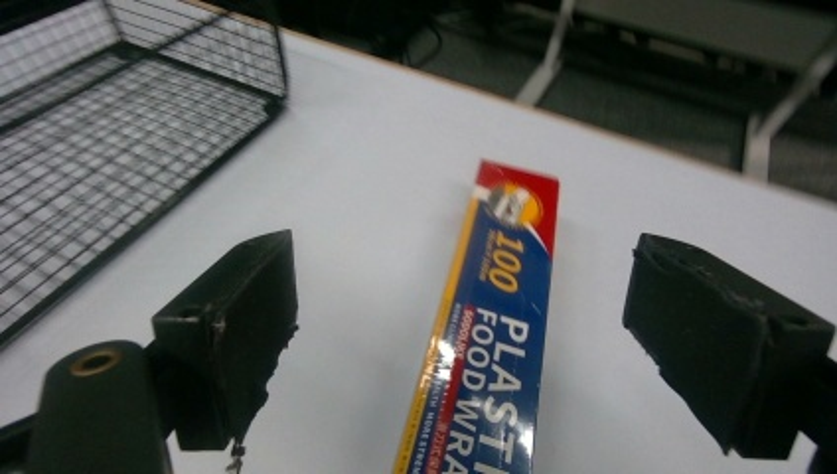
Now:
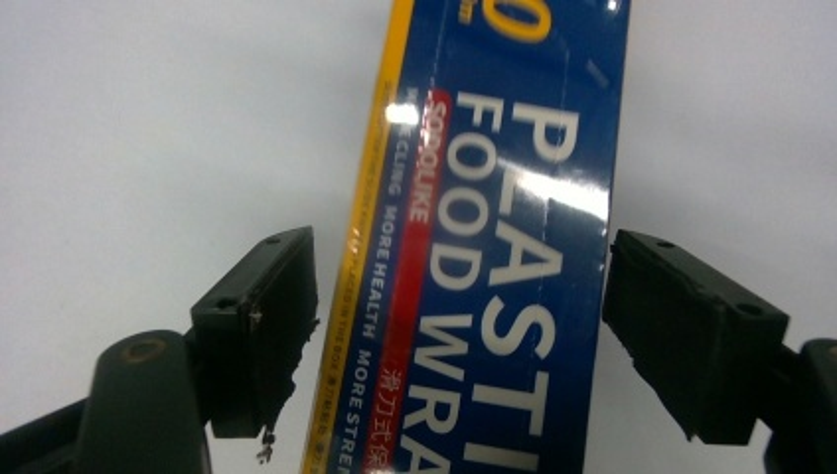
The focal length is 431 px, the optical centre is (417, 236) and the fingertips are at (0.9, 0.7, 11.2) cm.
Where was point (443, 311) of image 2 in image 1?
[467, 398]
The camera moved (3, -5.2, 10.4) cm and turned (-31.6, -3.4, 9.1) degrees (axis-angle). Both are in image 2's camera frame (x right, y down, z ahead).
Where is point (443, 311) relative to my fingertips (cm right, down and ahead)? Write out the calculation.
Same point in image 1: (467, 398)
Lens distortion: small
Corrected for the turn = (467, 398) rotated by (31.6, 3.4, -9.1) degrees = (496, 142)
Parallax in y = 142 - 311 = -169 px
Pixels from centre = 142 - 236 = -94 px
Depth = (focal length * move down - pixels from centre * move ahead) / parallax = (431 * (-5.2) - (-94) * 10.4) / (-169) = (-2241.2 - (-977.6)) / (-169) = -1263.6 / (-169) = 7.5 cm
Right of the camera = (x - centre x) * depth / focal length = (443 - 417) * 7.5 / 431 = 0.5 cm
Down from the camera = (y - centre y) * depth / focal length = (311 - 236) * 7.5 / 431 = 1.3 cm
Offset = (right, down, depth) - fingertips = (0.5, 1.3, 7.5) - (0.9, 0.7, 11.2) = (-0.4, 0.6, -3.7) cm
Is that point where the fingertips would close? maybe
